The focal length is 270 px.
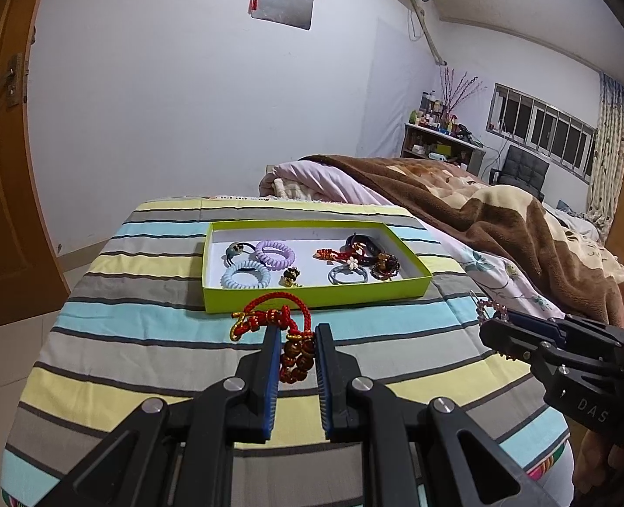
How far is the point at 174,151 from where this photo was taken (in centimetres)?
110.6

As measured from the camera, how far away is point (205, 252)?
0.299m

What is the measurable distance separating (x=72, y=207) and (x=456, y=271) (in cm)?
143.8

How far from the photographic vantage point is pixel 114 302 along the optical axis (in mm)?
240

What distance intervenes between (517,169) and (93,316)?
9.206 feet

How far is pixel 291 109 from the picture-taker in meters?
1.417

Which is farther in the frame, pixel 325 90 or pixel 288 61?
pixel 325 90

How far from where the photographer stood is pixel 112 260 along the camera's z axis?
30.0 cm

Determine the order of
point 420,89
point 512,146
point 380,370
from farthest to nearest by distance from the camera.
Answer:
1. point 420,89
2. point 512,146
3. point 380,370

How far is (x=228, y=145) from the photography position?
50.63 inches

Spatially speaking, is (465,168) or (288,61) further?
(465,168)

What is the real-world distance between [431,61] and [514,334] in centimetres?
300.7

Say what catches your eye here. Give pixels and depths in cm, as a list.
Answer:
- striped cloth (126, 334): 21.3 cm

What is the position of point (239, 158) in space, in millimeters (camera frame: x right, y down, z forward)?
(-390, -521, 1364)

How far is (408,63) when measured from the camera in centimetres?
185.1

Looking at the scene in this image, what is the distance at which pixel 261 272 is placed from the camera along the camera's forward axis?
1.037ft

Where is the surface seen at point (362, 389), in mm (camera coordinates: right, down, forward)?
(15, 39, 70)

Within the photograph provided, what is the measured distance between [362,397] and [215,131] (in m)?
1.399
